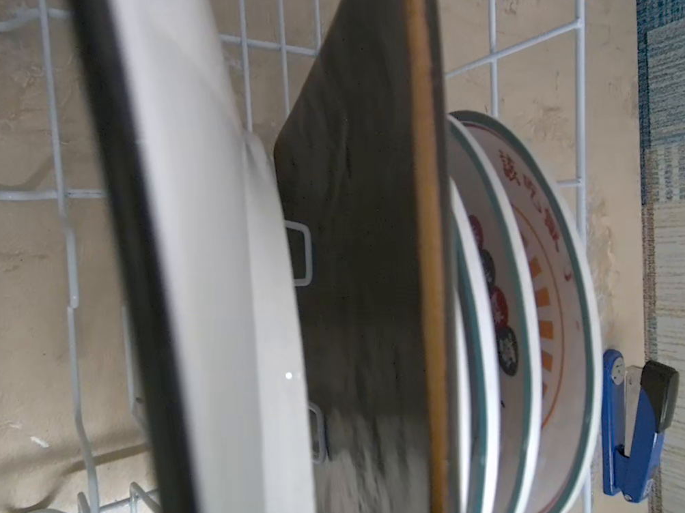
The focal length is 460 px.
Question: Tell me how far into the scene the blue stapler at <636, 436> sits, measured from the camera. (Unit: inches) No need to be exact. Say it as you would aloud.
Answer: Twenty-one inches

Question: Say how far the surface at <494, 300> is from the blue stapler at <636, 436>. (Unit: inches) No need to be exact. Say it as you would aloud.
Answer: Nineteen inches

Question: Along the viewing direction, how far away is the surface at <14, 338>? (Unit: inches) No need to be exact. Say it as you would aloud.
Answer: Eight inches

Question: Using depth, how far is the surface at <642, 161> from the surface at <384, 27>? (Unit: inches) No need to be exact. Say it as you would aloud.
Answer: Twenty-seven inches

Question: How far off is the surface at <604, 151> from whoever took this picture? (Unit: inches) No need to be exact. Say it as you would aloud.
Answer: Twenty-two inches

Question: Compute the norm of the vector from the surface at <14, 338> to the surface at <637, 372>. (Unit: inches) No need to be exact. Say it as you would aloud.
Answer: Twenty-three inches

Question: what is distance between the surface at <604, 151> and the surface at <71, 24>
(Unit: inches) No need to be exact. Say it as you would aloud.
Answer: Twenty-three inches

